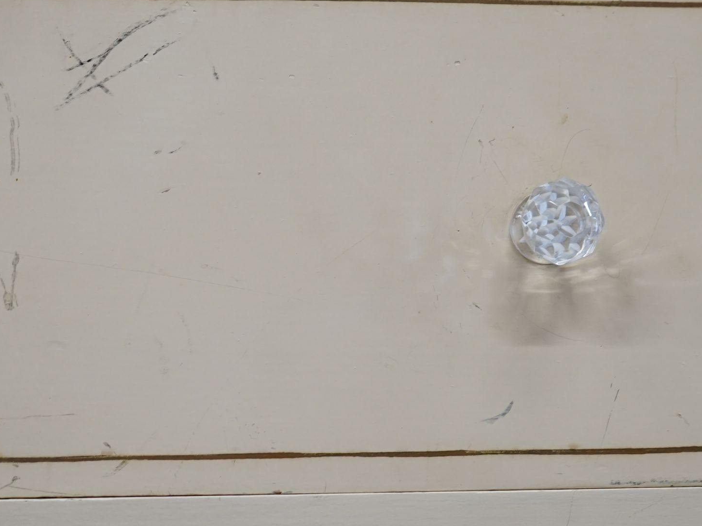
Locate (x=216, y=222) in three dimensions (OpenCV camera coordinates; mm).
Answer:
(-63, -20, 380)

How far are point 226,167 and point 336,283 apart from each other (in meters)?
0.08

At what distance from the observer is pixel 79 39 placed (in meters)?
0.37

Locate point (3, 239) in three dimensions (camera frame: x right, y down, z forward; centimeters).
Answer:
(-16, -1, 38)

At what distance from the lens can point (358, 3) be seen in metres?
0.38

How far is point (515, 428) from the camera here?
397 millimetres

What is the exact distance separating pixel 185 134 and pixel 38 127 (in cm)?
7

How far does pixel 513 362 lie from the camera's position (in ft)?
1.29

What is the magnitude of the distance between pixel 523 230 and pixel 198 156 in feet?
0.52

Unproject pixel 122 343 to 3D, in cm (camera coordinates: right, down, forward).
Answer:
(-11, 4, 38)

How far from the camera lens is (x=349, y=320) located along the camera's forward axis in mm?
386

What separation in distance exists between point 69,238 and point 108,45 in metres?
0.09

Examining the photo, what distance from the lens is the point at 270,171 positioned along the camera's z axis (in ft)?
1.25

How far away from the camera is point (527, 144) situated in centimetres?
39

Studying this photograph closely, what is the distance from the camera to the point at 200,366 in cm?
38

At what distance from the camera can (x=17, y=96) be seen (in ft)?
1.22

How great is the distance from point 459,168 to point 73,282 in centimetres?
19

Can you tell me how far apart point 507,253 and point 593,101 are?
0.28 feet
